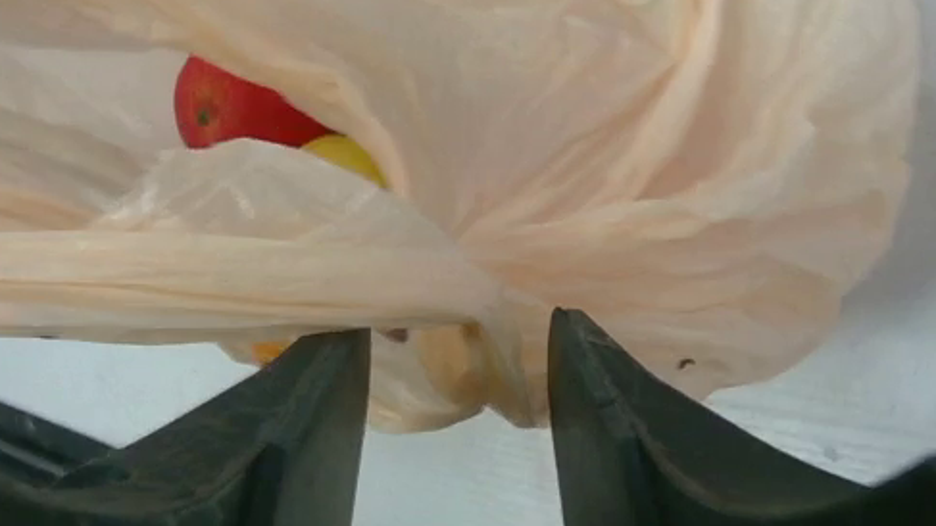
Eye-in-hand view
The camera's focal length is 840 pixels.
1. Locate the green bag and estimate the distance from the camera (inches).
I can't see the green bag here.
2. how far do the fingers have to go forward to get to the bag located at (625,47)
About 3.5 inches, forward only.
